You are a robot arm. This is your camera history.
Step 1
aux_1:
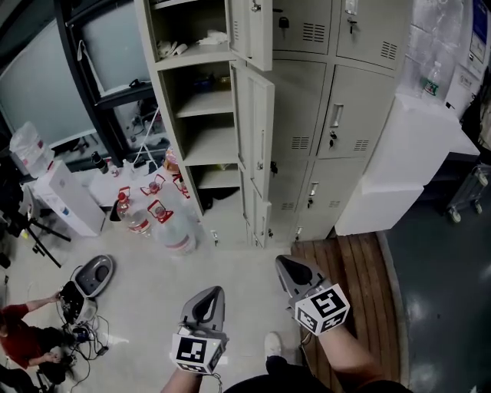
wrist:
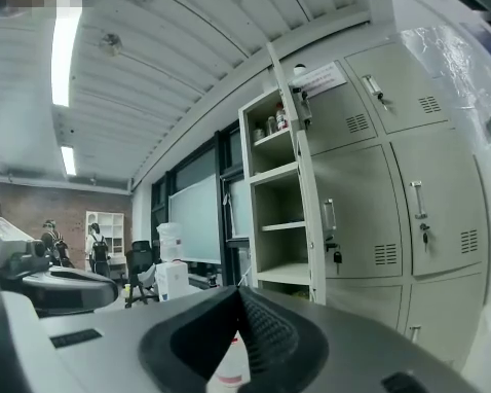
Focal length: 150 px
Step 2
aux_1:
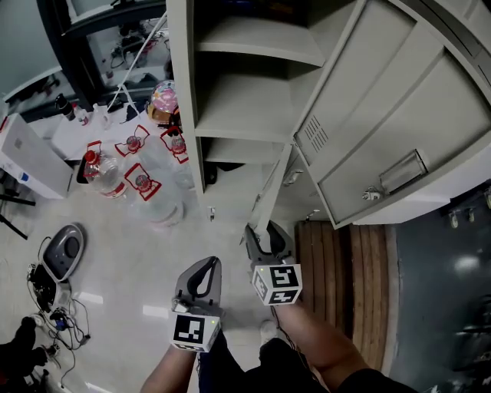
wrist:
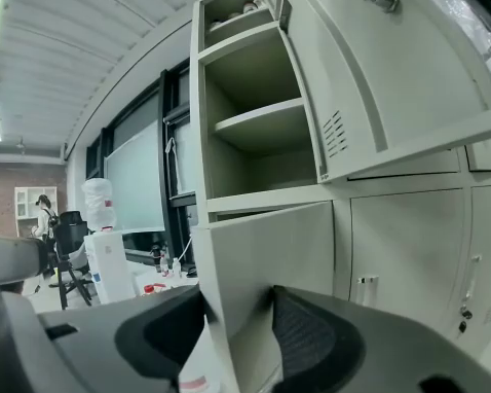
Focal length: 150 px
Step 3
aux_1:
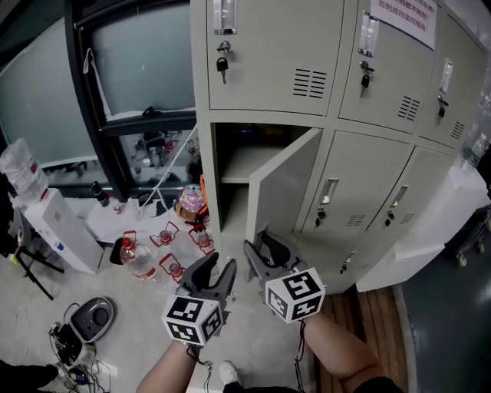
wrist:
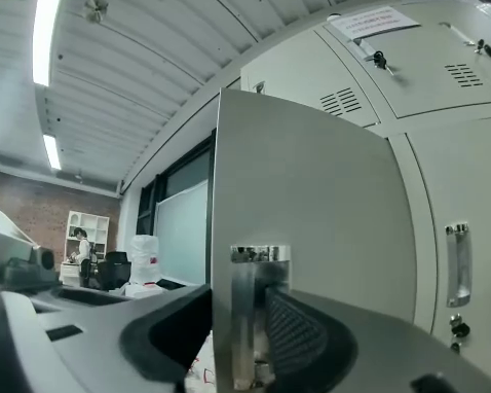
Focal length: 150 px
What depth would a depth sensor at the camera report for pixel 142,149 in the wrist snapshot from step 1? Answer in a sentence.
Pixel 142,149 in the wrist snapshot from step 1 is at a depth of 9.0ft.
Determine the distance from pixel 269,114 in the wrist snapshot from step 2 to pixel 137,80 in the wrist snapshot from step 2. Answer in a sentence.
The distance separating pixel 269,114 in the wrist snapshot from step 2 and pixel 137,80 in the wrist snapshot from step 2 is roughly 7.1ft.
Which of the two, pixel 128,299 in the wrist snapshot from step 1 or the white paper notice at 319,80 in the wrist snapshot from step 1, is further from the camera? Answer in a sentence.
Comparing the white paper notice at 319,80 in the wrist snapshot from step 1 and pixel 128,299 in the wrist snapshot from step 1, the more distant object is pixel 128,299 in the wrist snapshot from step 1.
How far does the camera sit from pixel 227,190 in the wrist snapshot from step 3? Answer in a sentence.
Pixel 227,190 in the wrist snapshot from step 3 lies at roughly 0.4ft from the camera.
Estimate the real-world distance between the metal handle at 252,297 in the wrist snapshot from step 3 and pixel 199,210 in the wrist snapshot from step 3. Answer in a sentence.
The real-world distance between the metal handle at 252,297 in the wrist snapshot from step 3 and pixel 199,210 in the wrist snapshot from step 3 is approximately 5.7ft.
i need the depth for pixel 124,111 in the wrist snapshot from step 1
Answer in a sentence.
Pixel 124,111 in the wrist snapshot from step 1 lies at roughly 5.7ft from the camera.
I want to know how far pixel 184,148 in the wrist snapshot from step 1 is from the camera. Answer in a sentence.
From the lens, pixel 184,148 in the wrist snapshot from step 1 is about 8.2ft away.
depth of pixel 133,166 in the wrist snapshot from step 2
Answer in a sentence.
Looking through the camera, pixel 133,166 in the wrist snapshot from step 2 is about 5.6ft away.
